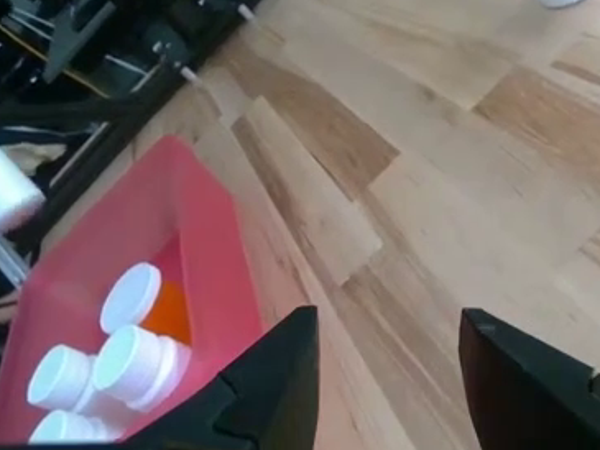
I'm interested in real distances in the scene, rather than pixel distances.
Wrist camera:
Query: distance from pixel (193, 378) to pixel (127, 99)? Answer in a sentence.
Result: The direct distance between pixel (193, 378) and pixel (127, 99) works out to 591 mm.
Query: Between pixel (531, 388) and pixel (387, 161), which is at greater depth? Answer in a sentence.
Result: Between pixel (531, 388) and pixel (387, 161), the object deeper in the scene is pixel (387, 161).
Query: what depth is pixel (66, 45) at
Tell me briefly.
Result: The depth of pixel (66, 45) is 1246 mm.
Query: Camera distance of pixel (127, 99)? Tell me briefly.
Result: The distance from the camera to pixel (127, 99) is 746 mm.
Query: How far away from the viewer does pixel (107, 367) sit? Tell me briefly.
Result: Measured from the camera, pixel (107, 367) is 279 mm away.
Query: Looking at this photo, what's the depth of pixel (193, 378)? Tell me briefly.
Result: The z-distance from the camera to pixel (193, 378) is 239 mm.
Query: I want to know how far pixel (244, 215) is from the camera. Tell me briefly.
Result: The z-distance from the camera to pixel (244, 215) is 422 mm.
